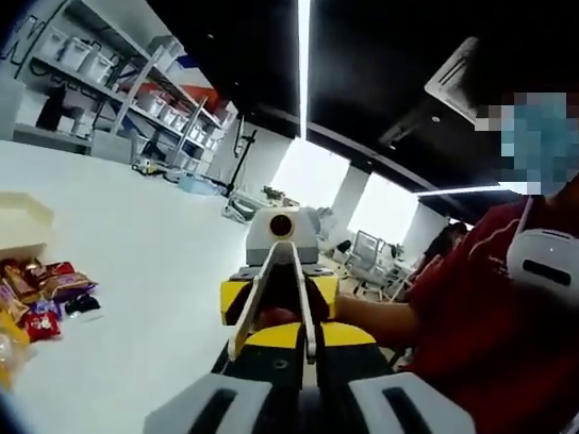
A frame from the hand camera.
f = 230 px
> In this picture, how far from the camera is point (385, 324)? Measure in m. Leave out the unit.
0.35
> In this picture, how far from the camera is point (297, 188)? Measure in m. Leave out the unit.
5.58
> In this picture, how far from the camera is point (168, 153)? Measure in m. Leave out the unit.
3.60
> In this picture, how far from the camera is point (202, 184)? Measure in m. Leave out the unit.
1.56
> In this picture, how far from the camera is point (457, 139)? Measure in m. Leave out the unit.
2.61
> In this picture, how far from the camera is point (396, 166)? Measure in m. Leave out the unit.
4.76
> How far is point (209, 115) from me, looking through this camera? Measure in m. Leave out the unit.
3.78
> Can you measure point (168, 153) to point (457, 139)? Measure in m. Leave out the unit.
4.87
